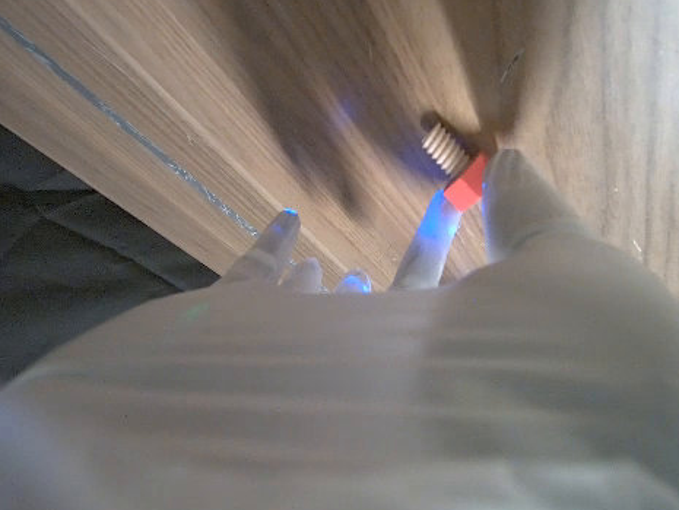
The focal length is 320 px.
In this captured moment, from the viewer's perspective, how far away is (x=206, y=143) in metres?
0.245

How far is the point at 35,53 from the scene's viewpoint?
24.8cm

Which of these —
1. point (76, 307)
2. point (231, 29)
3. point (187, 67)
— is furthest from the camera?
point (76, 307)

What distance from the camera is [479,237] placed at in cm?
19.4

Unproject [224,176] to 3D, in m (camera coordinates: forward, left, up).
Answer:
(0.276, 0.094, 0.060)

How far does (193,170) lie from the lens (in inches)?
11.44

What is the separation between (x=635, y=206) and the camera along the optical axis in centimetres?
13.4

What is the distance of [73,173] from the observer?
45.0 cm

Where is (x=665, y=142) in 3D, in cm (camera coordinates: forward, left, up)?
(11.0, -11.6, 3.7)

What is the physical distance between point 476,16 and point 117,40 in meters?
0.198

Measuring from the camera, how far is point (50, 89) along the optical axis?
11.19 inches

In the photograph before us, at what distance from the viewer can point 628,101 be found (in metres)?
0.106

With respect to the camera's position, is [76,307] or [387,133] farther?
[76,307]

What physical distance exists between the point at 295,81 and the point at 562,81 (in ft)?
0.374

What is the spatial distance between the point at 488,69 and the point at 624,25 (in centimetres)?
3.8

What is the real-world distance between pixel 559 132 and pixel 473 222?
0.069m

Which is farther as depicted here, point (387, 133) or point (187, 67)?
point (187, 67)

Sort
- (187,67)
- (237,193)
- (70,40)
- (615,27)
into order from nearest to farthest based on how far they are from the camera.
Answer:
(615,27)
(187,67)
(70,40)
(237,193)

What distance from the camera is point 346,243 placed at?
0.278m

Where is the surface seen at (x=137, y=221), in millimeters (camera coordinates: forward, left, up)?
(508, 301, 46)

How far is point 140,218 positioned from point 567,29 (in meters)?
0.530

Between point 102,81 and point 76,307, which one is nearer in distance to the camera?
point 102,81

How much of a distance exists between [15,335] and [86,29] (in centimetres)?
39.9
